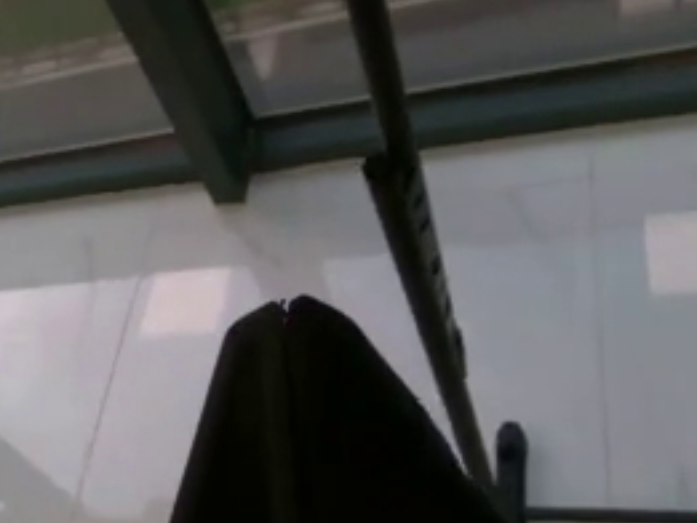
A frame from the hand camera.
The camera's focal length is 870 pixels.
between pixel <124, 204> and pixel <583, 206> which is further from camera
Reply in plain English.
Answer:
For pixel <124, 204> versus pixel <583, 206>, the deeper object is pixel <124, 204>.
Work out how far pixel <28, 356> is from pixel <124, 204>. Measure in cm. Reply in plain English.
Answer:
distance from pixel <28, 356> to pixel <124, 204> is roughly 38 cm
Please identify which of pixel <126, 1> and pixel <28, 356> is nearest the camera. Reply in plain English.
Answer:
Comparing pixel <126, 1> with pixel <28, 356>, the nearer to the camera is pixel <126, 1>.
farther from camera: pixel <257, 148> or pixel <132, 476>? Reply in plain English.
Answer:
Given pixel <257, 148> and pixel <132, 476>, the farther one from the lens is pixel <257, 148>.
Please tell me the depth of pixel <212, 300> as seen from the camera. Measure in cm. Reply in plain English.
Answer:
Seen from the camera, pixel <212, 300> lies at a depth of 157 cm.
